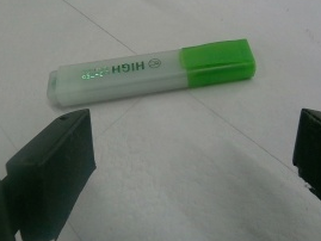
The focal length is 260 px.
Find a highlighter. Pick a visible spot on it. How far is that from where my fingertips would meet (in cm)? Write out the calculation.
Where the fingertips would meet: pixel (190, 123), depth ≈ 11.2 cm
Highlighter: pixel (153, 73), depth ≈ 14.9 cm
Forward = object depth − fingertip depth = 14.9 − 11.2 = 3.7 cm
Right of the fingertips ≈ -1.8 cm
Down from the fingertips ≈ -2.7 cm
Straight-line distance = √(forward² + right² + down²) = √(3.7² + (-1.8)² + (-2.7)²) = 4.9 cm
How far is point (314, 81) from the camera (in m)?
0.153
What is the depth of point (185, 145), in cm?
13.9
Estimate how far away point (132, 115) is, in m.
0.151
